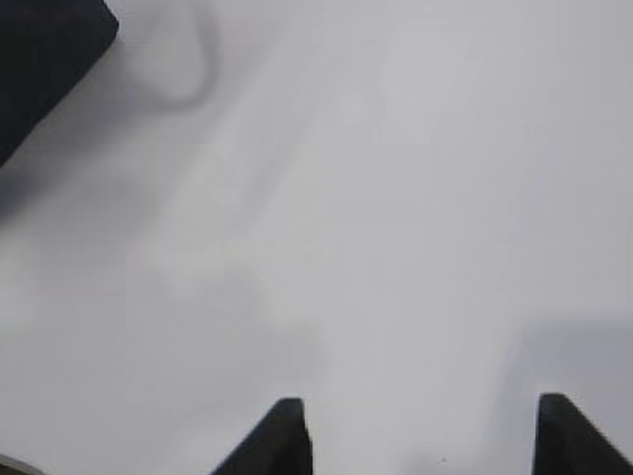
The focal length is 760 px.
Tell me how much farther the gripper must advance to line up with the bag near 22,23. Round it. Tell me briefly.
27 centimetres or so.

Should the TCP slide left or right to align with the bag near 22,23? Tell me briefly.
Left, as far as I can tell.

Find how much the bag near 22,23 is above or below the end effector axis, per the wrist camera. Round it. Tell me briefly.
Go 4 centimetres up.

